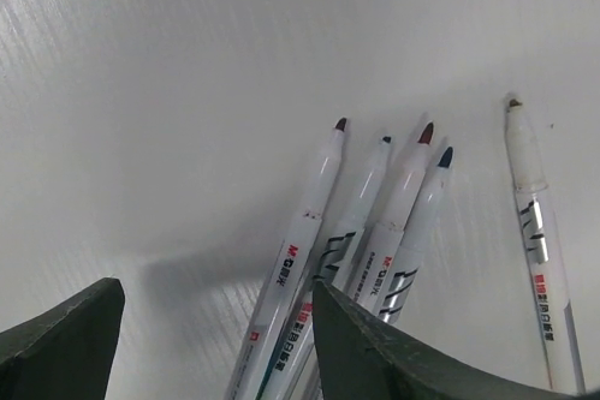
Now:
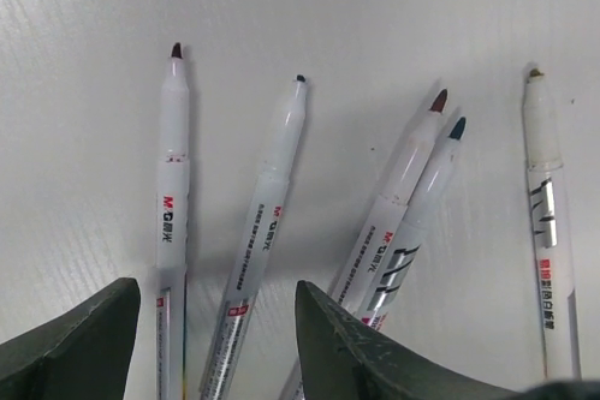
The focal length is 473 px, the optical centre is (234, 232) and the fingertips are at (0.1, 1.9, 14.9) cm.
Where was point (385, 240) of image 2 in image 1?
[385, 265]
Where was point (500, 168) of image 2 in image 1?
[489, 191]
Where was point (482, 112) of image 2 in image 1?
[468, 140]
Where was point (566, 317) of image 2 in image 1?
[565, 328]
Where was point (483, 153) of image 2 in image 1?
[472, 177]
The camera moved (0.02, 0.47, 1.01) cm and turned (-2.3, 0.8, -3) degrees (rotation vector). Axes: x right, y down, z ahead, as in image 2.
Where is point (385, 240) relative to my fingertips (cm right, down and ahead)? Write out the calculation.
In image 1: (385, 265)
Lens distortion: small
Without the rotation = (385, 265) rotated by (2.3, -0.8, 3) degrees = (376, 253)
Shift in y = 253 - 240 = 13 px
Pixels from centre = 253 - 232 = 21 px
Depth = (focal length * move down - pixels from centre * move ahead) / shift = (473 * 0.47 - 21 * 1.01) / 13 = (222.31 - 21.21) / 13 = 201.1 / 13 = 15.5 cm
Right of the camera = (x - centre x) * depth / focal length = (385 - 234) * 15.5 / 473 = 4.9 cm
Down from the camera = (y - centre y) * depth / focal length = (240 - 232) * 15.5 / 473 = 0.3 cm
Offset = (right, down, depth) - fingertips = (4.9, 0.3, 15.5) - (0.1, 1.9, 14.9) = (4.8, -1.6, 0.6) cm
Is that point where the fingertips would close? no
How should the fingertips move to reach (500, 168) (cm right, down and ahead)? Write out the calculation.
In image 1: (489, 191)
Lens distortion: small
Without the rotation = (489, 191) rotated by (2.3, -0.8, 3) degrees = (484, 185)
Shift in y = 185 - 168 = 17 px
Pixels from centre = 185 - 232 = -47 px
Depth = (focal length * move down - pixels from centre * move ahead) / shift = (473 * 0.47 - (-47) * 1.01) / 17 = (222.31 - (-47.47)) / 17 = 269.78 / 17 = 15.9 cm
Right of the camera ~ 9.1 cm
Down from the camera ~ -2.2 cm
Offset = (right, down, depth) - fingertips = (9.1, -2.2, 15.9) - (0.1, 1.9, 14.9) = (9.0, -4.1, 1.0) cm
Is that point where the fingertips would close? no
